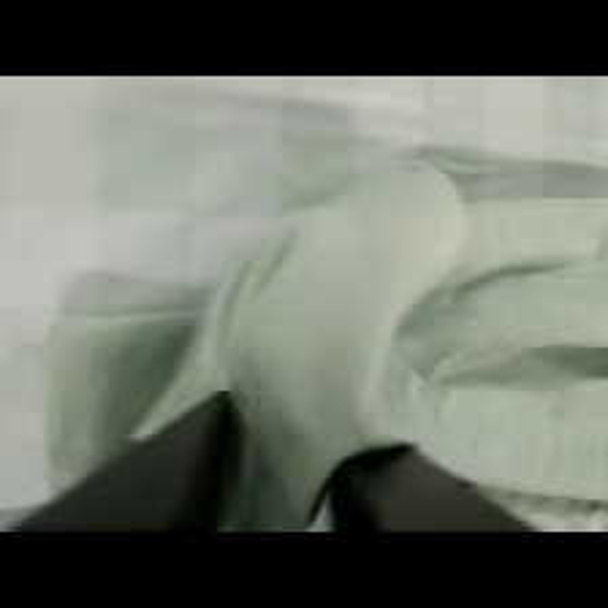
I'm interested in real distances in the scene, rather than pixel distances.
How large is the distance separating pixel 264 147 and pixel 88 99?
0.08 meters

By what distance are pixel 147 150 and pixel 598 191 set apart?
259 millimetres

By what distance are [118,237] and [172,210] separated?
0.083ft

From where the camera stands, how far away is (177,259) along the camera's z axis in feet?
0.90

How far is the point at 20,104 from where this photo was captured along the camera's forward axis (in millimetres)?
246

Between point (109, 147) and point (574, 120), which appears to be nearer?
point (109, 147)

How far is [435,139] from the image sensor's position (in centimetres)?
32.5

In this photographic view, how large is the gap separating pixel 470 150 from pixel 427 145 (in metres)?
0.03

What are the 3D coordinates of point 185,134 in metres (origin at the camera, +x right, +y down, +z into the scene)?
(-0.041, -0.075, 0.273)

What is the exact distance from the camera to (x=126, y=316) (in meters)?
0.27

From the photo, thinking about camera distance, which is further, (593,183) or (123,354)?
(593,183)

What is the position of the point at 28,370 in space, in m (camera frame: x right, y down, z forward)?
(-0.097, 0.021, 0.250)

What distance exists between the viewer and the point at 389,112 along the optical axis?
314 mm

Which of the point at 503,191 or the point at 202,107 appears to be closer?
the point at 202,107

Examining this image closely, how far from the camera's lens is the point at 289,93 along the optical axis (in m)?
0.29

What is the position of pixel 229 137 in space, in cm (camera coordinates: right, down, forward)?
(-2.3, -7.6, 28.1)

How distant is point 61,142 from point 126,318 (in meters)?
0.07

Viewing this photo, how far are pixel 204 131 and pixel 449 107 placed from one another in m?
0.13

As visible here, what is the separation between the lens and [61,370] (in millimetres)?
254

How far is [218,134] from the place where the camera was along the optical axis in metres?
0.28

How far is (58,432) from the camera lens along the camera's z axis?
0.832ft
